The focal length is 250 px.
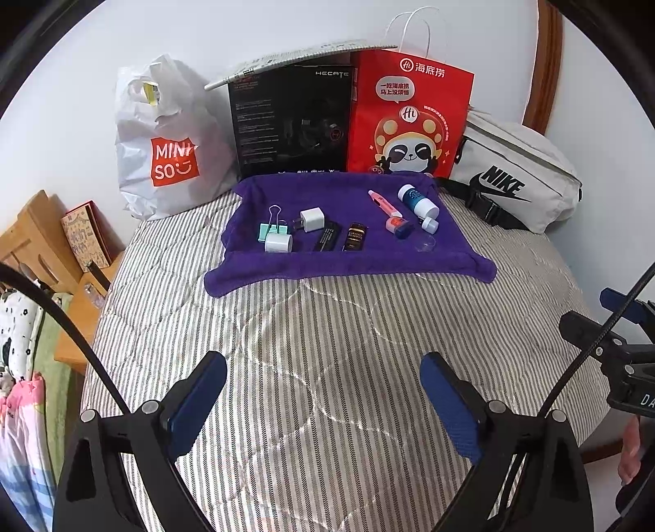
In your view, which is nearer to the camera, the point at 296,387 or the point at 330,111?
the point at 296,387

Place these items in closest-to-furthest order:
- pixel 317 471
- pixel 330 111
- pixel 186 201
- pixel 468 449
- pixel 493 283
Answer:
pixel 468 449 < pixel 317 471 < pixel 493 283 < pixel 330 111 < pixel 186 201

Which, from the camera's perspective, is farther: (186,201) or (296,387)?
(186,201)

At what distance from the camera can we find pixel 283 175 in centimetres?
41.8

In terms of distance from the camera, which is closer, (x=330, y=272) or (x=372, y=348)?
(x=372, y=348)

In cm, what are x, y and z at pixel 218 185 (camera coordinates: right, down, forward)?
(-19.8, -18.7, 42.2)

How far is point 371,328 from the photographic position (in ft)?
0.918

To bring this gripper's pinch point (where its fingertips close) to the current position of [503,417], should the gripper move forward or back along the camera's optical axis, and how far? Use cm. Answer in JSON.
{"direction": "back", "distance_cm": 7.1}

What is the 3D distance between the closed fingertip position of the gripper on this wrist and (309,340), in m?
0.143

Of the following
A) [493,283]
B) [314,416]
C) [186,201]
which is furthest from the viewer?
[186,201]

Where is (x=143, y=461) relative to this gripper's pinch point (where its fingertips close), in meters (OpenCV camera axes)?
(-0.048, 0.013, -0.089)

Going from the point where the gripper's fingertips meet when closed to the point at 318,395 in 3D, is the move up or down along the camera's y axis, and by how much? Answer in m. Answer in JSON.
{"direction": "down", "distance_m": 0.075}

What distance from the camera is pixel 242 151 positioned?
0.401m

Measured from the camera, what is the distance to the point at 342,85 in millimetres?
326

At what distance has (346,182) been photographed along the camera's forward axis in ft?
1.409

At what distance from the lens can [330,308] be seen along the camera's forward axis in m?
0.296

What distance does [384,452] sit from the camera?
0.635ft

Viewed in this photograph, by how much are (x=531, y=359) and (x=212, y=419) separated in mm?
395

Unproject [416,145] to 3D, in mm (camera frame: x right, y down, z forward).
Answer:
(178, -267, 407)

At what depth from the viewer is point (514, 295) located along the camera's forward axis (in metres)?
0.308

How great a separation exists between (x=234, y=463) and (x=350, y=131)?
1.692 feet

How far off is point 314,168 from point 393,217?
195 mm

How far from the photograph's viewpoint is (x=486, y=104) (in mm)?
413

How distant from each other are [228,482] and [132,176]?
18.92 inches

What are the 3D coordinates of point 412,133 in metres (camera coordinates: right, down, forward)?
(0.167, -0.282, 0.387)

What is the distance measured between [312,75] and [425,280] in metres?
0.372

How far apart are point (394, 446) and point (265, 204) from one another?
0.395 metres
